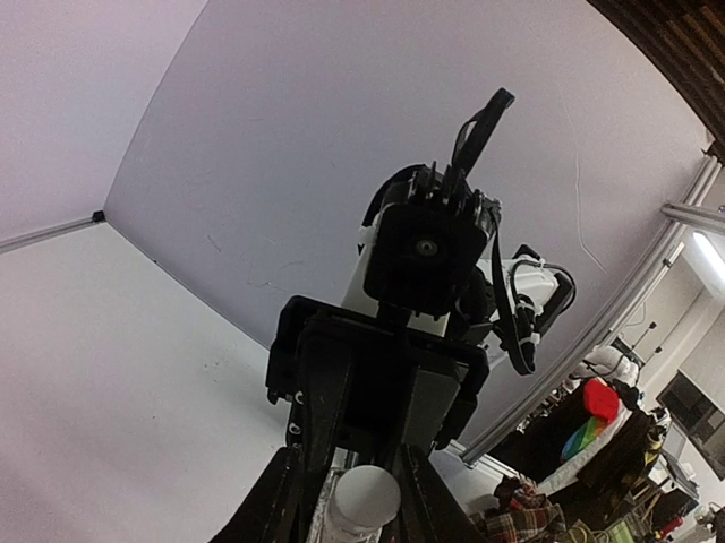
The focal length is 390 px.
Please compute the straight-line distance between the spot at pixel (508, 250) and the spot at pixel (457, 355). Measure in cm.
The estimated distance from the spot at pixel (457, 355) to the spot at pixel (508, 250) is 57 cm.
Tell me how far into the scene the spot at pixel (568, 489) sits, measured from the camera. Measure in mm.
The estimated depth of the spot at pixel (568, 489) from the camera is 1126 mm.
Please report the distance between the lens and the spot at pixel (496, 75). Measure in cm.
The spot at pixel (496, 75) has a depth from the camera of 61 cm.
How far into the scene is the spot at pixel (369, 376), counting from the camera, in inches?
Relative to the camera, the spot at pixel (369, 376) sits at a depth of 7 in.
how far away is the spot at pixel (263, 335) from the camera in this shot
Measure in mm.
The distance between the lens and the spot at pixel (263, 335) is 805 mm.
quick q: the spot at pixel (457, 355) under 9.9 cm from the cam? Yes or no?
No
